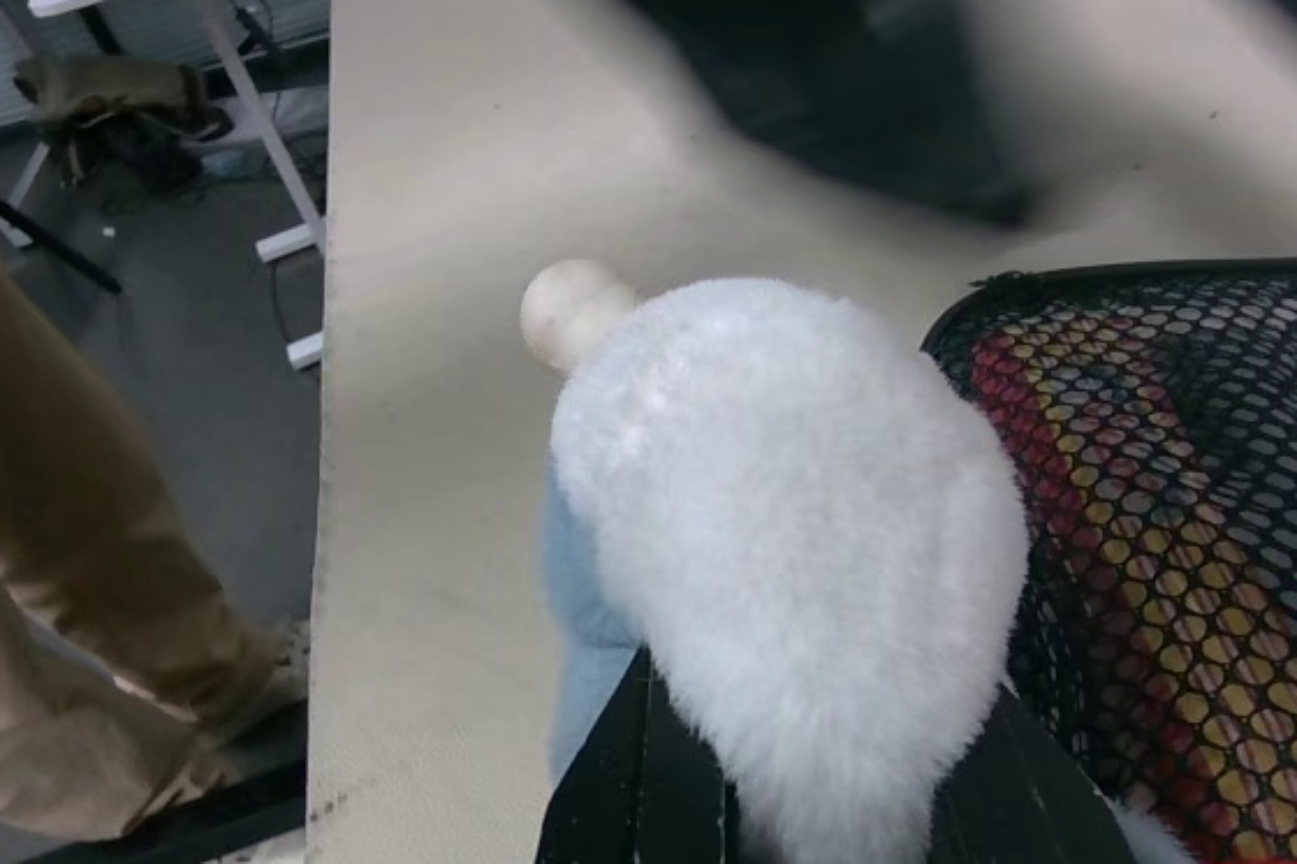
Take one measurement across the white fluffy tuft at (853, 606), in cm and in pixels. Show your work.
Actual size ≈ 2.8 cm
Edge pixels: (674, 695), (1021, 524)
Size in the image = sqrt((1021 - 674)^2 + (695 - 524)^2) = 387 px
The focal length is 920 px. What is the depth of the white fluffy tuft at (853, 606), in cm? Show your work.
Distance from the camera = focal length * actual size / size in the image = 920 * 2.8 / 387 = 6.7 cm
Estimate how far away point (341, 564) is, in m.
0.179
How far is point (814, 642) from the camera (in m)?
0.062
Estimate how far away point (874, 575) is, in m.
0.063
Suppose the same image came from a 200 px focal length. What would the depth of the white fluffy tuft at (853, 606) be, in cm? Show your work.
Distance from the camera = focal length * actual size / size in the image = 200 * 2.8 / 387 = 1.4 cm
